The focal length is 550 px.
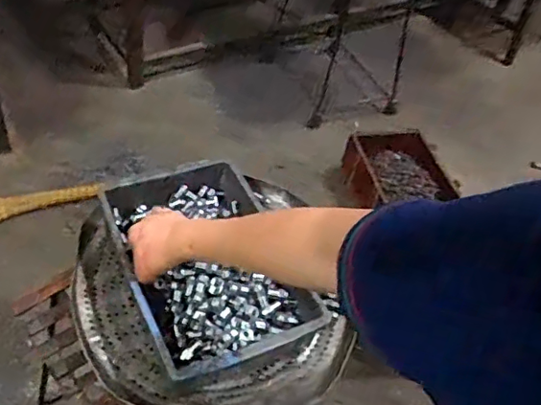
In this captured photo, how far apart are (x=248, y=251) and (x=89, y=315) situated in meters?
0.295

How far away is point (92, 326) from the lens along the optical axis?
68.4 cm

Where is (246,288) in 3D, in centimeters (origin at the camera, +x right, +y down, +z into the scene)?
(-3.2, 10.7, 68.9)

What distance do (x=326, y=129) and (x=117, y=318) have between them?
1606 millimetres

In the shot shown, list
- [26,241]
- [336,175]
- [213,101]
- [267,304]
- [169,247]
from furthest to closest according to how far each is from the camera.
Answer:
1. [213,101]
2. [336,175]
3. [26,241]
4. [267,304]
5. [169,247]

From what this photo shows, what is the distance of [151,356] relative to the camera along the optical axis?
684mm

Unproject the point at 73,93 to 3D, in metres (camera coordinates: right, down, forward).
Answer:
(-0.696, -0.388, 1.881)

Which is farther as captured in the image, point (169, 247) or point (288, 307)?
point (288, 307)

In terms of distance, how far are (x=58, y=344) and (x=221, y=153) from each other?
119.7cm

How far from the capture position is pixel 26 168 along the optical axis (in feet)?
5.864

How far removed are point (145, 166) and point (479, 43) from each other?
66.46 inches

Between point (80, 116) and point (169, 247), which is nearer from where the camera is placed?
point (169, 247)

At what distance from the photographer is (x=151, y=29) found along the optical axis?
2235 millimetres

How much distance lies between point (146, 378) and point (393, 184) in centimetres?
126.8

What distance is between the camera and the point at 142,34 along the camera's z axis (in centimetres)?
220.3

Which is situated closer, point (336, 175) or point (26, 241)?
point (26, 241)

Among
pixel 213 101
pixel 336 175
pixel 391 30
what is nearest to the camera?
pixel 336 175

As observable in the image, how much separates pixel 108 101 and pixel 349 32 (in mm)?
1099

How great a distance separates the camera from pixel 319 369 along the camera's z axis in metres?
0.716

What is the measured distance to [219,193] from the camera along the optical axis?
2.736 ft

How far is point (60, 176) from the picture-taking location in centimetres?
181.8

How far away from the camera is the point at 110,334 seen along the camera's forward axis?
689 millimetres

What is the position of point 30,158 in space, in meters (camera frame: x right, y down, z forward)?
(-0.812, -0.150, 1.779)
